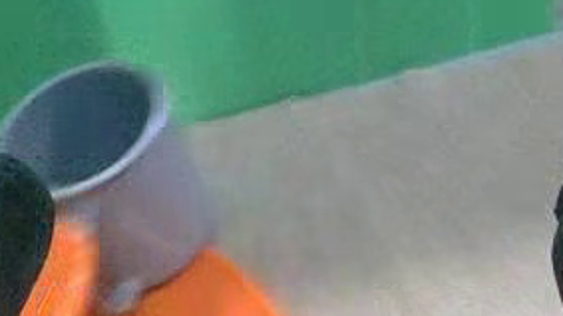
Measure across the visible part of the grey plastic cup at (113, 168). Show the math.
Actual size ≈ 11.1 cm
Opposite edges: (53, 80), (182, 268)
Apparent size = √((182 - 53)² + (268 - 80)²) = 228 px
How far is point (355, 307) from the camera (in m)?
0.362
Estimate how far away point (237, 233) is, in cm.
42.9
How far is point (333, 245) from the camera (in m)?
0.405
